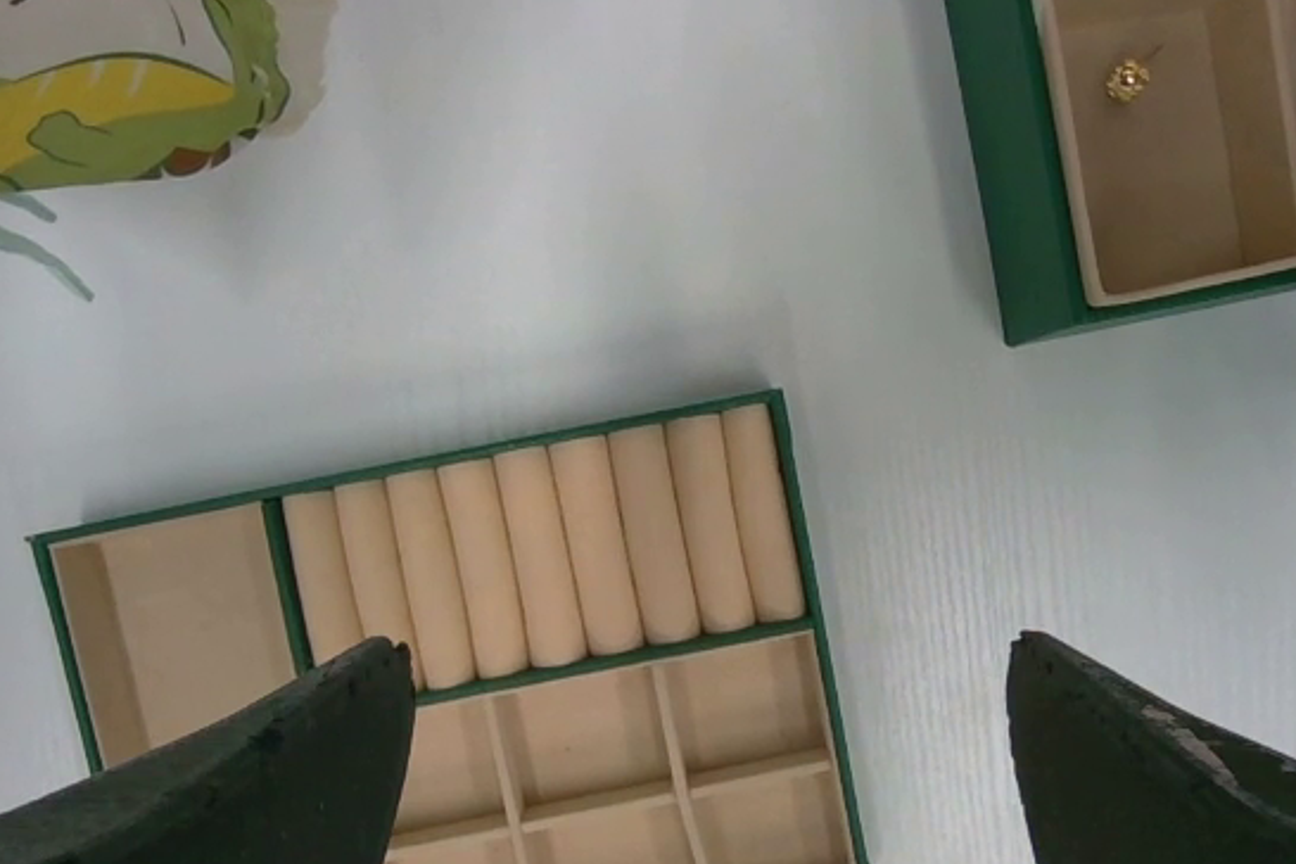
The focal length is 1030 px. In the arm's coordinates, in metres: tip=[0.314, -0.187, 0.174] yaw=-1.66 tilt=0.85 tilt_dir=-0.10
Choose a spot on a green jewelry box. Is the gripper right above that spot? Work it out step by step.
Green jewelry box: at (580, 563)
Where the gripper would land: (702, 579)
Offset right in the picture ≈ -0.035 m
Offset up in the picture ≈ 0.005 m
Picture right, in the arm's axes = (cos(yaw), sin(yaw)) = (cos(-1.66), sin(-1.66)) = (-0.089, -0.996)
Picture up, in the arm's axes = (-sin(yaw), cos(yaw)) = (0.996, -0.089)
Move = offset right * picture right + offset up * picture up = -0.035 * (-0.089, -0.996) + 0.005 * (0.996, -0.089) = (0.008, 0.034) m
New position = tip + move = (0.314, -0.187) + (0.008, 0.034) = (0.322, -0.153) m
Length of the move = sqrt(0.008^2 + 0.034^2) = 0.035 m
Lined up (within 0.02 m)? 0.035 >= 0.02, so no
